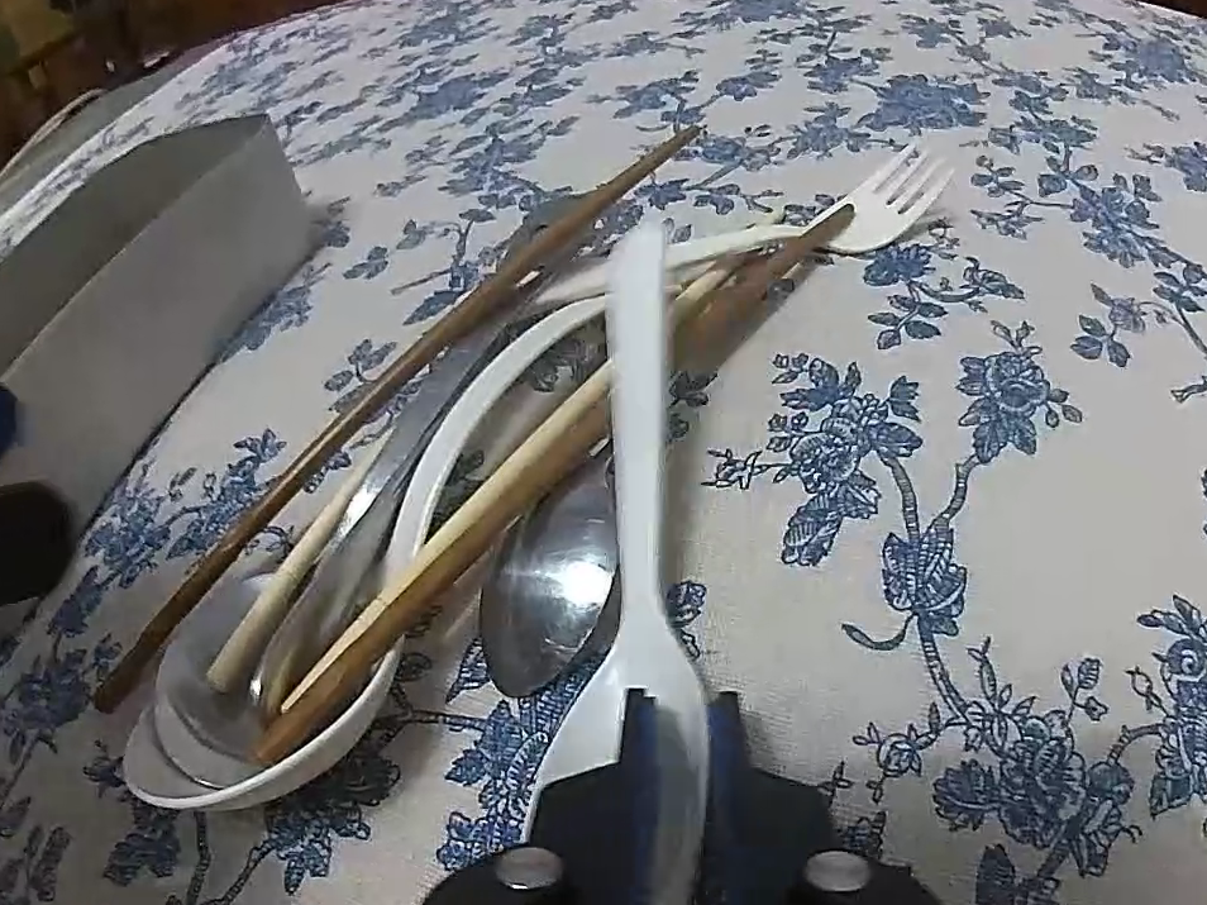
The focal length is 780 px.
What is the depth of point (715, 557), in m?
0.155
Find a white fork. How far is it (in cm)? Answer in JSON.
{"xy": [892, 200], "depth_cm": 22.3}
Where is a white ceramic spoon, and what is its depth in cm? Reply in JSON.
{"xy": [647, 657], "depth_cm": 13.5}
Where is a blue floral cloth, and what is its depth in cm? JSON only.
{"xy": [1181, 543], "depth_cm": 14.2}
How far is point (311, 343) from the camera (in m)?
0.220
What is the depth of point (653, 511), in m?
0.149
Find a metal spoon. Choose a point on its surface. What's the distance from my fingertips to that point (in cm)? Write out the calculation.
Where the fingertips would meet: pixel (687, 741), depth ≈ 12.9 cm
Metal spoon: pixel (548, 594), depth ≈ 14.8 cm
Ahead = object depth - fingertip depth = 14.8 - 12.9 = 1.9 cm
Right of the fingertips ≈ -2.7 cm
Down from the fingertips ≈ -2.3 cm
Distance = √(ahead² + right² + down²) = √(1.9² + (-2.7)² + (-2.3)²) = 4.0 cm
